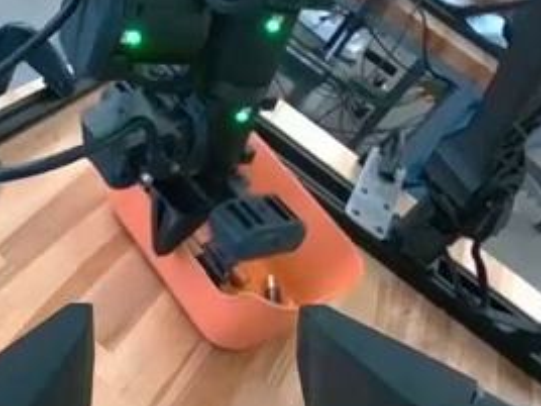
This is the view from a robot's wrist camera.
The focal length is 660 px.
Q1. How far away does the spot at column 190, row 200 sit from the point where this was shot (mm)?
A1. 419 millimeters

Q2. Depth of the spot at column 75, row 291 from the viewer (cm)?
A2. 46.1 centimeters

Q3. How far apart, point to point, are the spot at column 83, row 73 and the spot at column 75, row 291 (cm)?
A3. 19.2 centimeters

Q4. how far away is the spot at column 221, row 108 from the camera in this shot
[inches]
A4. 15.2 inches

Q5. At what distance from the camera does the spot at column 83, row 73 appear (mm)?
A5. 329 millimeters

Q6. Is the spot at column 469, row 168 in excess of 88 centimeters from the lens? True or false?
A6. False

